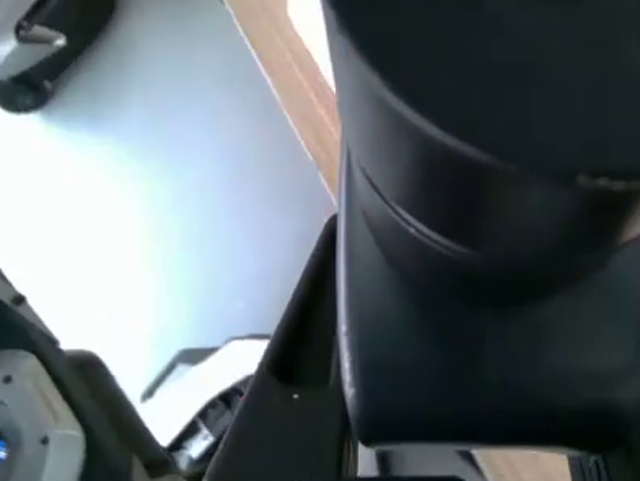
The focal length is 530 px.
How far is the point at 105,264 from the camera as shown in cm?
153.1

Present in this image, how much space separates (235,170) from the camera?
1.407m

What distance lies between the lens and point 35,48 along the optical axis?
1586 millimetres

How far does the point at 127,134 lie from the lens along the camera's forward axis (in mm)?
1587

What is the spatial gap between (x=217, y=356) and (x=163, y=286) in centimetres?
38.8

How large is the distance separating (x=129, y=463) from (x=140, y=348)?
42.35 inches

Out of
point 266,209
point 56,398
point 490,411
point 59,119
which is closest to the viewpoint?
point 490,411

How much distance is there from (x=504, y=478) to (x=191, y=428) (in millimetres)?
882

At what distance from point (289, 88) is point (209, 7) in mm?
1196

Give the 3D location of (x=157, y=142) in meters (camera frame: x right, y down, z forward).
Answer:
(-0.437, -0.268, 1.536)

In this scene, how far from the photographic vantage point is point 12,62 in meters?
1.590

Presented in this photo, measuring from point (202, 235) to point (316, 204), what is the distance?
0.323 metres

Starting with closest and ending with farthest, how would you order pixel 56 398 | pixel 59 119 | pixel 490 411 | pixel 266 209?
pixel 490 411 → pixel 56 398 → pixel 266 209 → pixel 59 119

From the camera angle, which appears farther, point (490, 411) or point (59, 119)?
point (59, 119)

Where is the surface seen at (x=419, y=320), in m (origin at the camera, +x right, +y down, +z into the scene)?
(0.013, 0.010, 0.067)

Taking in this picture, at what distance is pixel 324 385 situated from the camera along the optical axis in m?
0.084

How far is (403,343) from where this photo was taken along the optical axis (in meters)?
0.067

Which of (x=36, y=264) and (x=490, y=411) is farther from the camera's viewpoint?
(x=36, y=264)

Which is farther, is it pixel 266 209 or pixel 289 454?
pixel 266 209

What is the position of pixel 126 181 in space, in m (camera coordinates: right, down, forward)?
(-0.524, -0.161, 1.555)

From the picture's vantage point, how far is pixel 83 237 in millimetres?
1582

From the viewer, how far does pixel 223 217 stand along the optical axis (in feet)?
4.581
